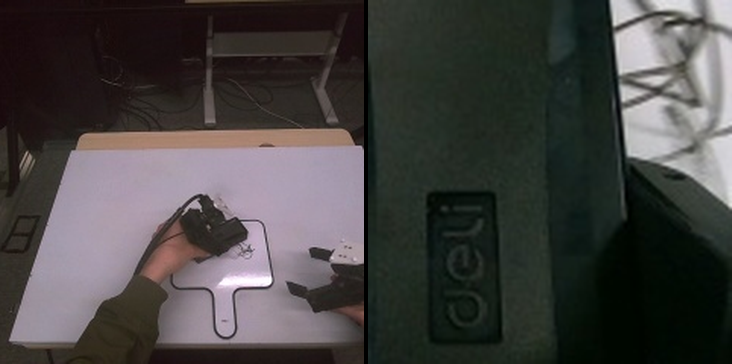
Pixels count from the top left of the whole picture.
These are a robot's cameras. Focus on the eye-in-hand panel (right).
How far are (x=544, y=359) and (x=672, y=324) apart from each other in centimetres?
1.6

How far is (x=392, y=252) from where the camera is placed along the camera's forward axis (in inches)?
3.07

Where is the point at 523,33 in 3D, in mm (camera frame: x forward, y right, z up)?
(89, -4, 21)

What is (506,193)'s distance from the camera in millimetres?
84

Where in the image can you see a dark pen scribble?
(683, 68)

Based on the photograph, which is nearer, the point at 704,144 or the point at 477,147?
the point at 477,147

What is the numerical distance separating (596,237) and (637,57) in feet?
0.21

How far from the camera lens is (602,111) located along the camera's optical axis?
0.09m

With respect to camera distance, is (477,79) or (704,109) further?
(704,109)

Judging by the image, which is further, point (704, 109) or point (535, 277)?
point (704, 109)

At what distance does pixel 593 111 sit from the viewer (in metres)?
0.09

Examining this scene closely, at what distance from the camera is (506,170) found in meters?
0.08

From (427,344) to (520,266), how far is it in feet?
0.05

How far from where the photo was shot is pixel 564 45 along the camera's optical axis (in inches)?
3.56

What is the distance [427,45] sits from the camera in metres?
0.09

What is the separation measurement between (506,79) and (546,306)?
3.1cm

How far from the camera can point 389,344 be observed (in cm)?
7.5

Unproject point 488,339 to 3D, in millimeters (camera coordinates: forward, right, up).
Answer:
(78, -8, -19)
